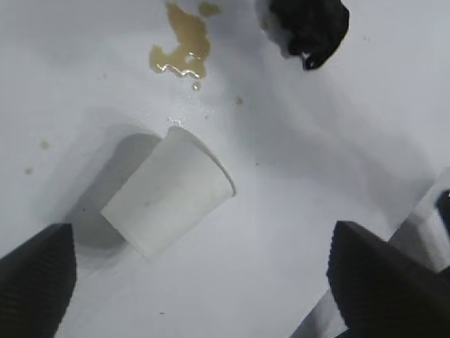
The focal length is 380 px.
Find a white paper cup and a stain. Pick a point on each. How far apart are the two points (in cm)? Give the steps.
White paper cup: pixel (180, 184), depth ≈ 24.2 cm
Stain: pixel (185, 61), depth ≈ 32.8 cm
Difference across the image ≈ 9.8 cm
Depth difference = 32.8 - 24.2 = 8.6 cm
Straight-line distance = √(difference across the image² + depth difference²) = √(9.8² + 8.6²) = 13.0 cm
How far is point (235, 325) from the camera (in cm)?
36.0
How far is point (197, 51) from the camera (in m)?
0.334
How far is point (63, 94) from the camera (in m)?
0.272
